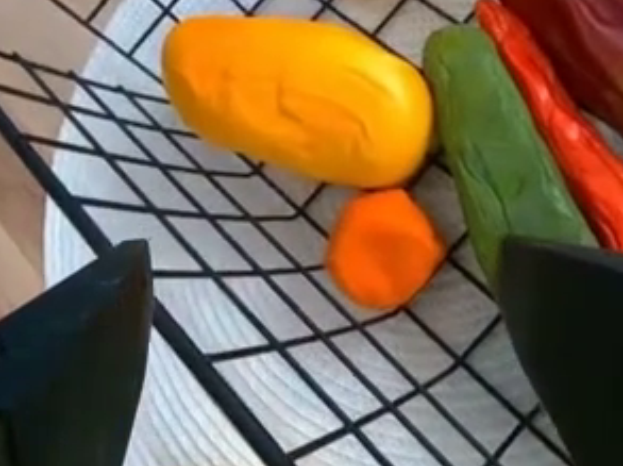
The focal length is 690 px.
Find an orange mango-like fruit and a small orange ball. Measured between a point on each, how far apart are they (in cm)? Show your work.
Orange mango-like fruit: at (298, 98), depth ≈ 24.5 cm
Small orange ball: at (390, 247), depth ≈ 24.0 cm
Gap in the image plane ≈ 6.1 cm
Depth gap = 24.5 - 24.0 = 0.5 cm
Straight-line distance = √(gap in the image plane² + depth gap²) = √(6.1² + 0.5²) = 6.1 cm
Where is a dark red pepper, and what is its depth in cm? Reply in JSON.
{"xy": [602, 20], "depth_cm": 23.6}
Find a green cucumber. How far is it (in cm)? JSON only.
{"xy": [504, 147], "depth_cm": 23.0}
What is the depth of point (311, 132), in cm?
24.3
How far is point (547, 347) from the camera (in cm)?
9.2
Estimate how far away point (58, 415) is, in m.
0.07
